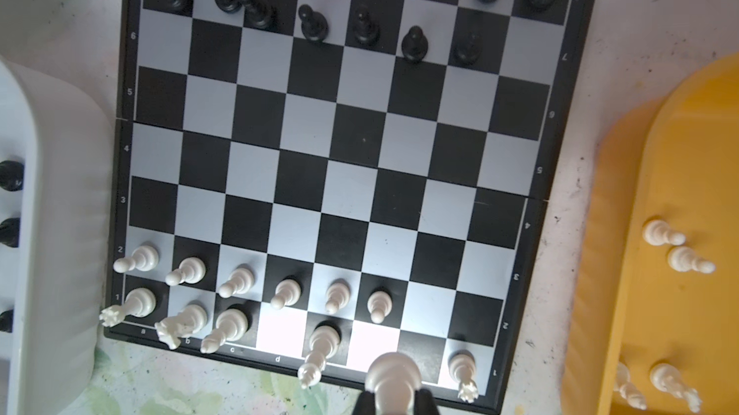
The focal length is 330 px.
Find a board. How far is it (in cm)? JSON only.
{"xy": [316, 162], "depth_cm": 21.2}
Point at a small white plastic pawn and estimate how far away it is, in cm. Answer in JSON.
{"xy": [683, 257], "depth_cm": 21.5}
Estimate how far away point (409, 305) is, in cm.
22.1
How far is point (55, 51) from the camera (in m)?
0.226
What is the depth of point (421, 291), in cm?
22.0
